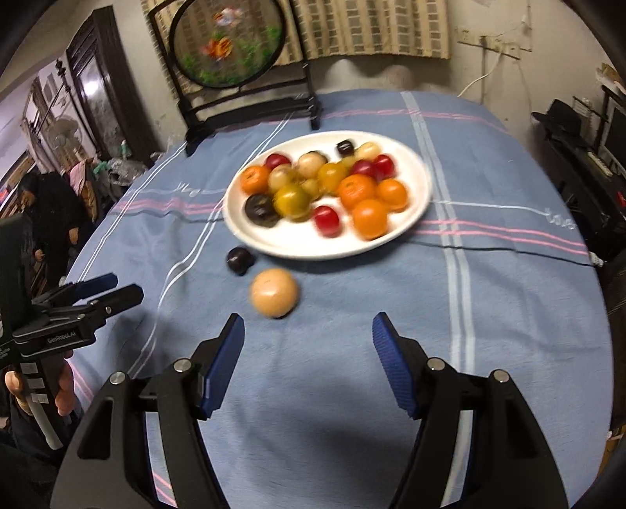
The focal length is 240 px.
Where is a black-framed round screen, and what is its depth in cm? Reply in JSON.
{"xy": [234, 78], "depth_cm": 44.2}
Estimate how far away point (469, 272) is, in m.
0.195
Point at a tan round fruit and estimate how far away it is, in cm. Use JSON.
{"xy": [274, 293], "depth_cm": 20.6}
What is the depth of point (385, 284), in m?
0.212
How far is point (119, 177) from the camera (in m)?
1.033
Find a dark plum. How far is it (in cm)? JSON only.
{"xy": [238, 260], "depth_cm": 24.9}
